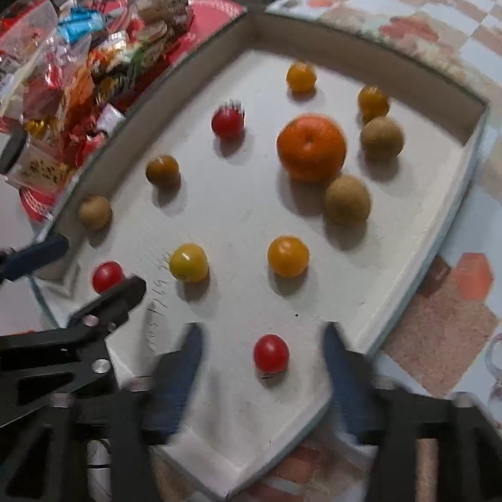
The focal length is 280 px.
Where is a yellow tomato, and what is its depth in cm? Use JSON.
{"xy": [188, 261], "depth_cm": 14.7}
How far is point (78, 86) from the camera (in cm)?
37.6
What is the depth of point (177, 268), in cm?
14.8
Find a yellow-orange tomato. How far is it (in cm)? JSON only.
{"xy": [300, 78], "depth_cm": 16.4}
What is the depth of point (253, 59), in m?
0.19
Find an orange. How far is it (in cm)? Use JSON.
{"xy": [312, 146], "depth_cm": 13.2}
